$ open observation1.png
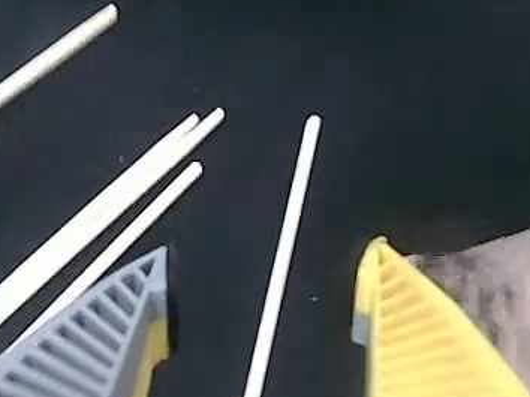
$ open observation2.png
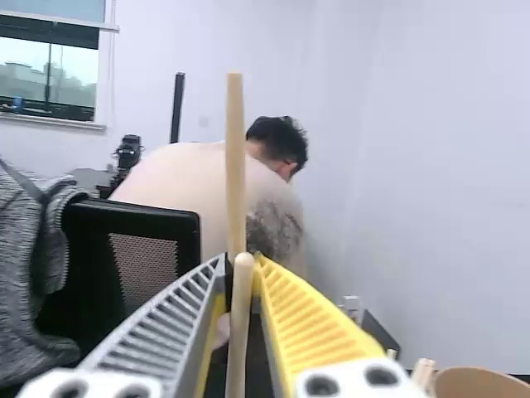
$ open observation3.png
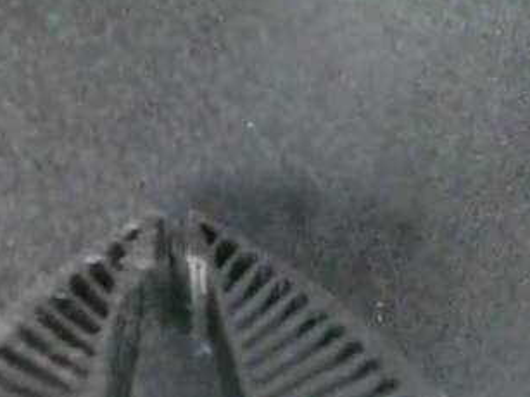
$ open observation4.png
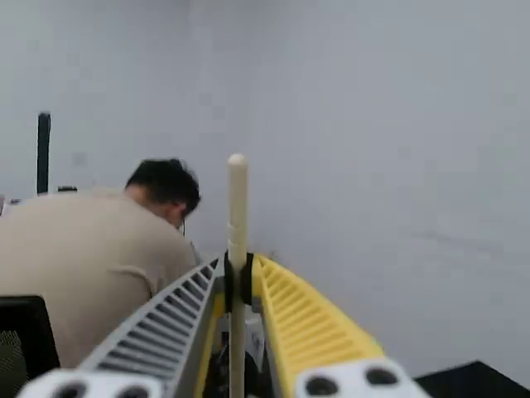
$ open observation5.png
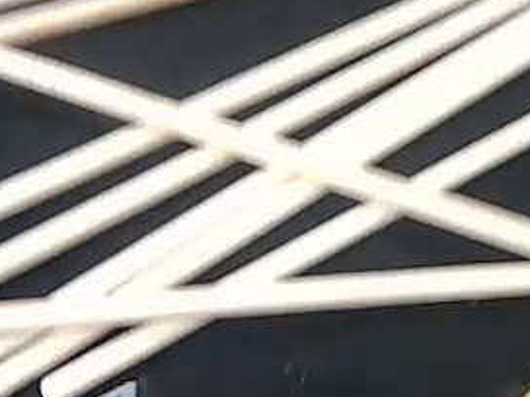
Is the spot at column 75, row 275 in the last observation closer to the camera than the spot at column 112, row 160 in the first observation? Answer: yes
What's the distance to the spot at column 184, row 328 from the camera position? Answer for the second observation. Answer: 3.7 inches
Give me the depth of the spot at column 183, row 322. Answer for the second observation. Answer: 3.8 inches
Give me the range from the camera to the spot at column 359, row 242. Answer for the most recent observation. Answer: 7.7 inches
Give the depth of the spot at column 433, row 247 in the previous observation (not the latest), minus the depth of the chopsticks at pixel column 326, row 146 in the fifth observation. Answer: 23.2 inches
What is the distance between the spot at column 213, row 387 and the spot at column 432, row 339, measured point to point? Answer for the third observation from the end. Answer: 1.7 inches
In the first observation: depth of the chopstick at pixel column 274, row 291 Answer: 11.4 inches
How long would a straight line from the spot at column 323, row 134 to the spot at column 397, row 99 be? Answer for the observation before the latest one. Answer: 9.9 inches
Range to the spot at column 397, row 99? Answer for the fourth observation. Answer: 34.9 inches
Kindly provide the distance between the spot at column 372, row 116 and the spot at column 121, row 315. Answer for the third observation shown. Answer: 2.6 inches
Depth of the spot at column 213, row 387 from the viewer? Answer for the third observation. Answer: 5.4 inches
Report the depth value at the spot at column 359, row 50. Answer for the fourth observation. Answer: 38.9 inches
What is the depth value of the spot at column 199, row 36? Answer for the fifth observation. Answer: 8.3 inches
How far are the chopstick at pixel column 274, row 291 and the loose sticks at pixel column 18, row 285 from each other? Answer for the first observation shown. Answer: 4.1 inches
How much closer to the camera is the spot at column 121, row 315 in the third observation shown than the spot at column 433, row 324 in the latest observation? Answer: 3.3 inches
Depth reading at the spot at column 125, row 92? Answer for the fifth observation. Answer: 7.7 inches
